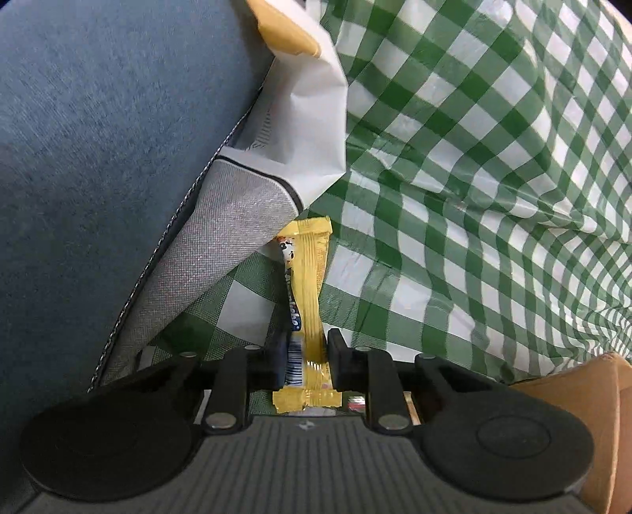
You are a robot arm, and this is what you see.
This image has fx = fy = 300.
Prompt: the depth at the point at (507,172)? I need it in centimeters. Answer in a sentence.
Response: Relative to the camera, the point at (507,172) sits at a depth of 28.0cm.

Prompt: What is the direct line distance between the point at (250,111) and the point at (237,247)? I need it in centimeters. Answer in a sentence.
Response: The point at (250,111) and the point at (237,247) sit about 14.2cm from each other.

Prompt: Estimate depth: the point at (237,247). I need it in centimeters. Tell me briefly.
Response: The depth of the point at (237,247) is 16.8cm.

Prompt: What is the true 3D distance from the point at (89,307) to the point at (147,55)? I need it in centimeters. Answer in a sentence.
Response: The Euclidean distance from the point at (89,307) to the point at (147,55) measures 10.2cm.

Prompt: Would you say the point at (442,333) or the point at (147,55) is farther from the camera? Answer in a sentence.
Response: Between the point at (147,55) and the point at (442,333), the one that lies farther from the camera is the point at (442,333).

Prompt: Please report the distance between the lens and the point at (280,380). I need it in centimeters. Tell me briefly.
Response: The point at (280,380) lies at roughly 9.5cm from the camera.

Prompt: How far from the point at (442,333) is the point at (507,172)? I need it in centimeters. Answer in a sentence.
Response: As the crow flies, the point at (507,172) to the point at (442,333) is 21.3cm.

